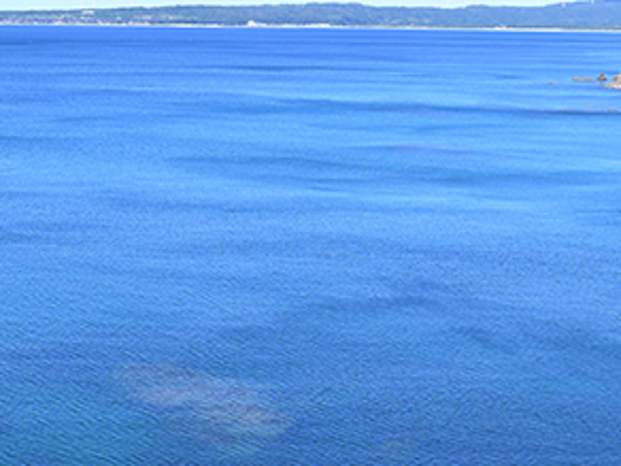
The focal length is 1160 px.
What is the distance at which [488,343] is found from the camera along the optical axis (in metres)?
46.7

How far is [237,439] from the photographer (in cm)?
3598

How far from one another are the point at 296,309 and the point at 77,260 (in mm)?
13269

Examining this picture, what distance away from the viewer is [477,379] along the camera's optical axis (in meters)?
42.2

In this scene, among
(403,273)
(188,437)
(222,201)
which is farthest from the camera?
(222,201)

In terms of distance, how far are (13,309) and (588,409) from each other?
23.7 m

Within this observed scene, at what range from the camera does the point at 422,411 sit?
127 feet

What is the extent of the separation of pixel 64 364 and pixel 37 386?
2402 millimetres

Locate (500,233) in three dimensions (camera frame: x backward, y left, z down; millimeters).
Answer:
(-68018, -10932, -59)

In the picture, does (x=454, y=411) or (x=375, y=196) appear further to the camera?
(x=375, y=196)

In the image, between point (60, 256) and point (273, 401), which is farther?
point (60, 256)

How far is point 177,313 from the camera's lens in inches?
1936

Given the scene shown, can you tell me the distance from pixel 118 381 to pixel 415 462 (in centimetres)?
1156

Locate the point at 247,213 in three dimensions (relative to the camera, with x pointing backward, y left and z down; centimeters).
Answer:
(-7168, 390, -120)

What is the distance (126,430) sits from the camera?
3653 cm

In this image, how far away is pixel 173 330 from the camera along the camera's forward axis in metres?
47.0

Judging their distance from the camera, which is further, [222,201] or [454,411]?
[222,201]

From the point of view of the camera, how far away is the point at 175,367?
42.7m

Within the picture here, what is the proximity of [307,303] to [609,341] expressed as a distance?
1276cm

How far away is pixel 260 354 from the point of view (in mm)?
44393

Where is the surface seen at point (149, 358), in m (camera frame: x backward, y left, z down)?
(-43.58, 6.01, 4.65)

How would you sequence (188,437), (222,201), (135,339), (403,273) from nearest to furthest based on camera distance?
(188,437) < (135,339) < (403,273) < (222,201)

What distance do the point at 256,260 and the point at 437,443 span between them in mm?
24274
